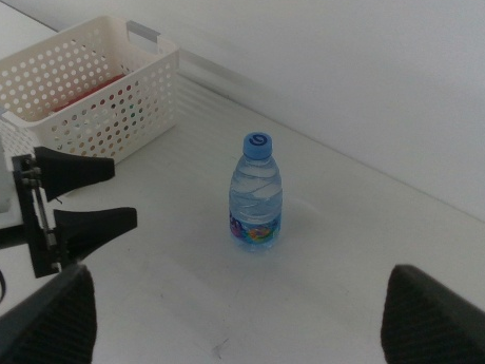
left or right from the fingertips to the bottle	Right.
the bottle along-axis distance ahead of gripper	38.5 cm.
